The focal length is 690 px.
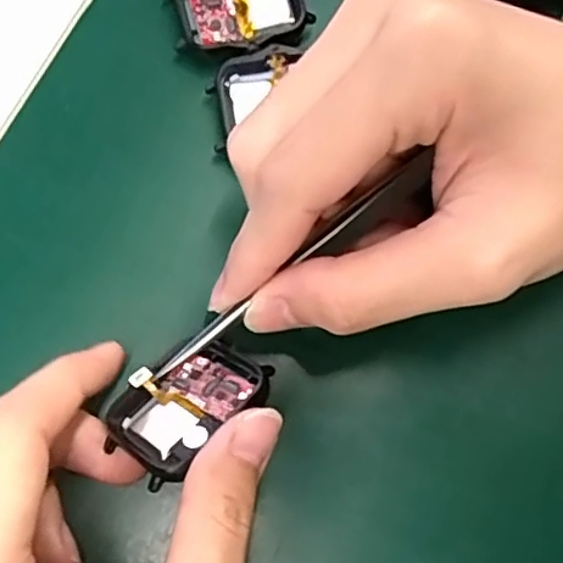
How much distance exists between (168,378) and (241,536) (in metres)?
0.06

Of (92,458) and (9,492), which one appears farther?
(92,458)

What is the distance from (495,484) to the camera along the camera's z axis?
0.735 ft

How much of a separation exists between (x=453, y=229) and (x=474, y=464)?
8.9 centimetres

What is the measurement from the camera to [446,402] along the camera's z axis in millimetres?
232

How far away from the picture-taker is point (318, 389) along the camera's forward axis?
0.23m

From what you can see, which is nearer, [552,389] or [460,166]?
[460,166]

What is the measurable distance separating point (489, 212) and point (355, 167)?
36mm

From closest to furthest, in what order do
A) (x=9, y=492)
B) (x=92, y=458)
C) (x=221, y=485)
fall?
(x=9, y=492) → (x=221, y=485) → (x=92, y=458)

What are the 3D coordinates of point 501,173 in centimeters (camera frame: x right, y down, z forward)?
(5.4, -2.7, 17.6)

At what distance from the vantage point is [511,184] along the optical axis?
0.577ft

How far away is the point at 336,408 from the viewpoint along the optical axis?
233 mm

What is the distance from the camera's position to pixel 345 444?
9.05 inches

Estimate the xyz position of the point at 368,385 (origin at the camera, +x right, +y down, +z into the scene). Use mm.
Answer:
(29, 36, 235)

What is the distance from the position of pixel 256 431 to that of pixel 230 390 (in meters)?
0.02

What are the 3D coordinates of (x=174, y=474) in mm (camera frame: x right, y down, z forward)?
(-29, 52, 183)

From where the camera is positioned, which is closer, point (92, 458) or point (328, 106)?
point (328, 106)

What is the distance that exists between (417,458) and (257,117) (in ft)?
0.40

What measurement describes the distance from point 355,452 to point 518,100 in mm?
121

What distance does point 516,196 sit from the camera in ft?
0.58

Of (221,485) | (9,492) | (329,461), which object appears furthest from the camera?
(329,461)

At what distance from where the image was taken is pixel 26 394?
0.17 meters

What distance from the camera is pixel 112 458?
199 mm
